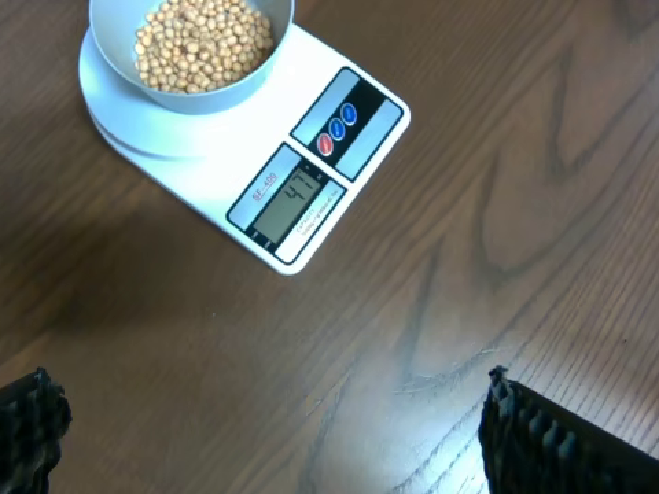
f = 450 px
Along where the gripper points, the separation between its tips and the bowl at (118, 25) is 23.7 centimeters.
The end effector points straight at the bowl after shifting 9.8 centimeters to the left and 7.5 centimeters up.
The approach-axis offset between the TCP and the scale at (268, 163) is 22.7 centimeters.
To point right at the blue button at (348, 110), I need to shift 5.1 centimeters to the right and 2.1 centimeters up.
